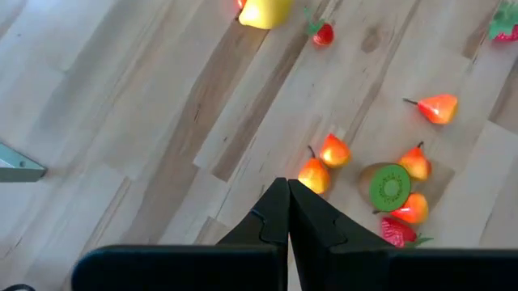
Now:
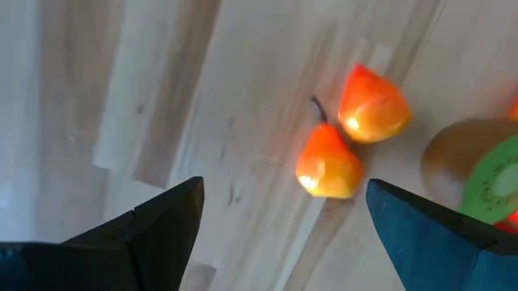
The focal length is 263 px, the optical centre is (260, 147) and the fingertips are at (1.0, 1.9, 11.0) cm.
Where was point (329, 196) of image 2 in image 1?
[314, 187]
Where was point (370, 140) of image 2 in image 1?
[334, 164]
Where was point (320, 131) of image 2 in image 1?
[312, 161]
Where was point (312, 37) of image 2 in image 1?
[311, 120]
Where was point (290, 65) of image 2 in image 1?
[300, 130]
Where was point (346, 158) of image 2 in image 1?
[323, 171]
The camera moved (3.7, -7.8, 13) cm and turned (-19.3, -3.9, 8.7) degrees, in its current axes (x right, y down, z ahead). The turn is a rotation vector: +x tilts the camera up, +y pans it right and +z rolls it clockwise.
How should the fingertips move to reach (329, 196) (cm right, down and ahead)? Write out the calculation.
In image 1: (314, 187)
Lens distortion: small
Without the rotation = (314, 187) rotated by (19.3, 3.9, -8.7) degrees = (333, 87)
Disparity in y = 87 - 196 = -109 px
Pixels from centre = 87 - 147 = -60 px
Depth = (focal length * move down - pixels from centre * move ahead) / disparity = (263 * (-7.8) - (-60) * 13) / (-109) = (-2051.4 - (-780)) / (-109) = -1271.4 / (-109) = 11.7 cm
Right of the camera = (x - centre x) * depth / focal length = (329 - 260) * 11.7 / 263 = 3.1 cm
Down from the camera = (y - centre y) * depth / focal length = (196 - 147) * 11.7 / 263 = 2.2 cm
Offset = (right, down, depth) - fingertips = (3.1, 2.2, 11.7) - (1.0, 1.9, 11.0) = (2.1, 0.3, 0.7) cm
Between the fingers? maybe
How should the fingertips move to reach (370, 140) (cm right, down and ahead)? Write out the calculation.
In image 1: (334, 164)
Lens distortion: small
Without the rotation = (334, 164) rotated by (19.3, 3.9, -8.7) degrees = (352, 59)
Disparity in y = 59 - 140 = -81 px
Pixels from centre = 59 - 147 = -88 px
Depth = (focal length * move down - pixels from centre * move ahead) / disparity = (263 * (-7.8) - (-88) * 13) / (-81) = (-2051.4 - (-1144)) / (-81) = -907.4 / (-81) = 11.2 cm
Right of the camera = (x - centre x) * depth / focal length = (370 - 260) * 11.2 / 263 = 4.7 cm
Down from the camera = (y - centre y) * depth / focal length = (140 - 147) * 11.2 / 263 = -0.3 cm
Offset = (right, down, depth) - fingertips = (4.7, -0.3, 11.2) - (1.0, 1.9, 11.0) = (3.7, -2.2, 0.2) cm
Between the fingers? no
